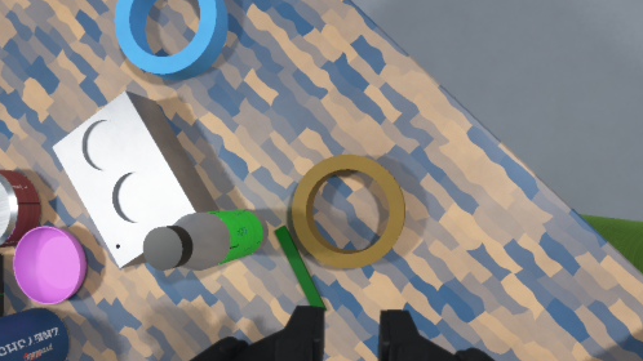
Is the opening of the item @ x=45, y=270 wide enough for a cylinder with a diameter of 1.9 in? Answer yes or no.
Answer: Yes.
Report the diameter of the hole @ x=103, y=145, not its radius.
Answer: 1.9 in.
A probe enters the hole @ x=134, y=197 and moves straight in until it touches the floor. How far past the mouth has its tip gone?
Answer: 0.2 in.
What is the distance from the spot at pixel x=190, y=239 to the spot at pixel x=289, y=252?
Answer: 5.0 in.
